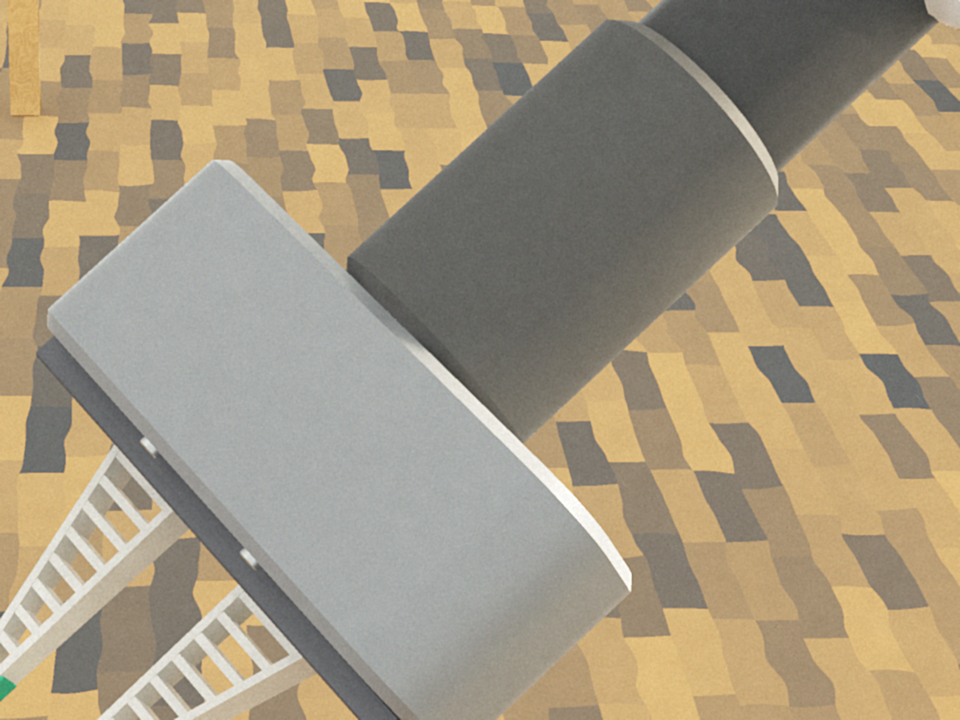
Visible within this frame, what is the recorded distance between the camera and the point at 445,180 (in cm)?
47.5

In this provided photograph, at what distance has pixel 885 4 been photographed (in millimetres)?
477

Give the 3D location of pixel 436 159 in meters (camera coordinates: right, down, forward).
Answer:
(-0.068, -0.311, 3.718)

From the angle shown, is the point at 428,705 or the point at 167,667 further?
the point at 167,667

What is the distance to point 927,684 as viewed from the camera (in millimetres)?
2460

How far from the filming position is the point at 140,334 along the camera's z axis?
47.6 cm

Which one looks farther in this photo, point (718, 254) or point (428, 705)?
point (718, 254)

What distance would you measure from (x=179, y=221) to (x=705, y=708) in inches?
77.54

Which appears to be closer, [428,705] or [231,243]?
[428,705]

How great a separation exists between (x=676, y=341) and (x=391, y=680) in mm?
2752

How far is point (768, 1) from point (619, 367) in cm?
262.1

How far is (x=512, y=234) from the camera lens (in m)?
0.462

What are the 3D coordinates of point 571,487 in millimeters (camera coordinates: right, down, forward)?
(107, 149, 2794)

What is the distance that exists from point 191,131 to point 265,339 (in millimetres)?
3344

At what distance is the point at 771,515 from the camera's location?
2.761m

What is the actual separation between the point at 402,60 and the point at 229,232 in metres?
3.686

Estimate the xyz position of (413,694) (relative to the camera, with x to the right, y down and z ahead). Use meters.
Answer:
(-0.012, 0.061, 0.435)

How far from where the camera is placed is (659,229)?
18.35 inches

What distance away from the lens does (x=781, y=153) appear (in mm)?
482

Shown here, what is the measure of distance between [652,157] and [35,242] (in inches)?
116.30

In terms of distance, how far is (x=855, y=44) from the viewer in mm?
477
